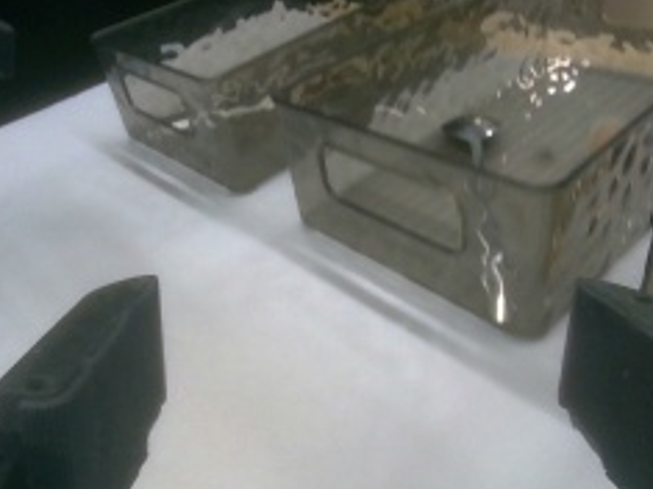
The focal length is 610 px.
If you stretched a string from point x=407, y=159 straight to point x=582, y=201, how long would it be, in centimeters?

6.7 cm.

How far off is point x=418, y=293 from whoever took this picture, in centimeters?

28.4 cm.

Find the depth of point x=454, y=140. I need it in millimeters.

376 mm.

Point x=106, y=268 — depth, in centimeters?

33.6 cm.

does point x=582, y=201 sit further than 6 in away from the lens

Yep.

